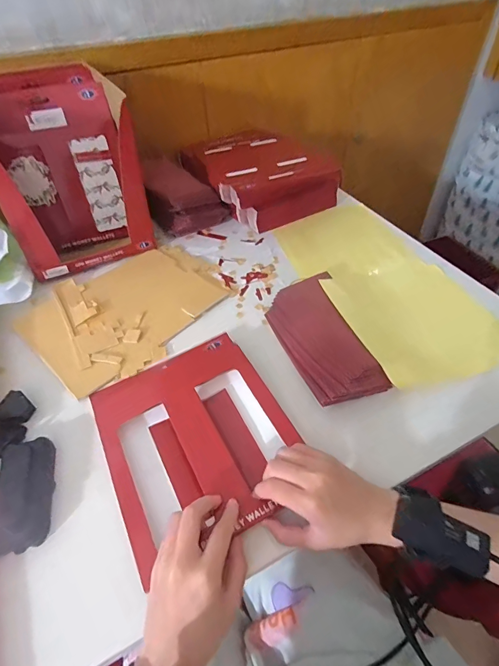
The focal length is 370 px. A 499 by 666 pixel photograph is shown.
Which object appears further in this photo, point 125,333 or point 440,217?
point 440,217

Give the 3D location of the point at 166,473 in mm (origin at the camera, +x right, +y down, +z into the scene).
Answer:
(-89, 150, 400)

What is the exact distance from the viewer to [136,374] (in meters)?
0.49

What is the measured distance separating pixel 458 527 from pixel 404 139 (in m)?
1.46

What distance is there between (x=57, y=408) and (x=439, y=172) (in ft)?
4.87

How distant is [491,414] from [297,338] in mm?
247

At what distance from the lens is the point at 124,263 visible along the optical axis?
2.073 ft

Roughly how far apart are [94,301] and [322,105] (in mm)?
754

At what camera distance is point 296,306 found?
0.54 m

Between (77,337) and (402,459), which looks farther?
(77,337)

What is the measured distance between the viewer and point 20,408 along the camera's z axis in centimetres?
44.1

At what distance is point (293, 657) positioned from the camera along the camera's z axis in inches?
16.49

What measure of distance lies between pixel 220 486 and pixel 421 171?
1.48 m

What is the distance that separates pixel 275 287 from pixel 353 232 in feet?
0.72

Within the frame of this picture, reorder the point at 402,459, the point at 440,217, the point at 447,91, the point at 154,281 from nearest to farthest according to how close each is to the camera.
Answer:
the point at 402,459
the point at 154,281
the point at 447,91
the point at 440,217

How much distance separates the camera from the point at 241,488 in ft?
1.21

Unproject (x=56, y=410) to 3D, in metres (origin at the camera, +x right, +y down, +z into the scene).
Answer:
(-0.234, 0.094, 0.455)

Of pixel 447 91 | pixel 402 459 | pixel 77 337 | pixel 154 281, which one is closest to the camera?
pixel 402 459

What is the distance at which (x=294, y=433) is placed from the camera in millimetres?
414

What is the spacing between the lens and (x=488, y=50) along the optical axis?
41.97 inches

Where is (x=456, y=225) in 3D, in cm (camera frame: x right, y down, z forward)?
(74.4, -38.6, 134.9)

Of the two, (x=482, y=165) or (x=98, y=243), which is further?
(x=482, y=165)

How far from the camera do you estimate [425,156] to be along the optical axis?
138.7 cm
